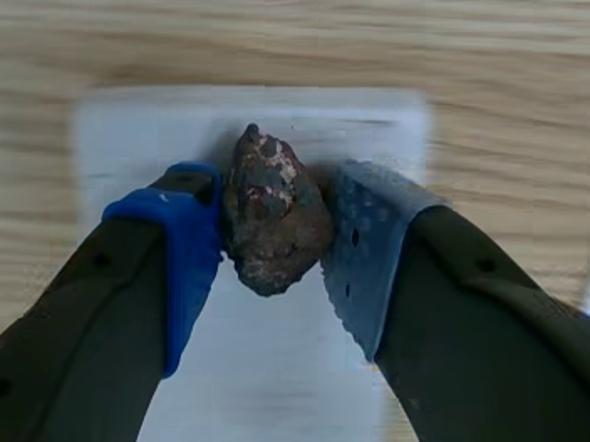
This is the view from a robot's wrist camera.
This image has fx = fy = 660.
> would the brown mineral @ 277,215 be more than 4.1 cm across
No
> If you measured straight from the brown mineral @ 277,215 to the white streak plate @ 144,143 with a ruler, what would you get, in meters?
0.029 m
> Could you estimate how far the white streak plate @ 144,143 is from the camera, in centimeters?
11.2 cm
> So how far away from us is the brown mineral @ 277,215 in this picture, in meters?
0.124 m
